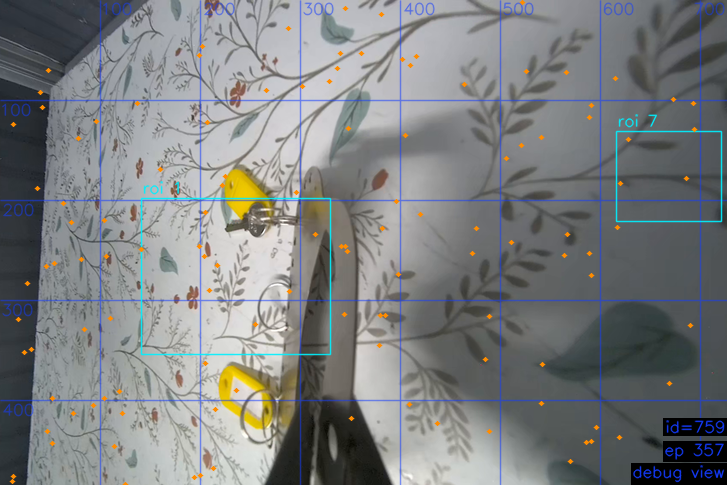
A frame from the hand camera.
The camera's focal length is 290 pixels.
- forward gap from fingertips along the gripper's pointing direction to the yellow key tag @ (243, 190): 0.107 meters
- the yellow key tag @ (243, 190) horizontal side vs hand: left
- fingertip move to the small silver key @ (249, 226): 0.043 meters to the left; 0.023 meters up; 0.093 meters forward
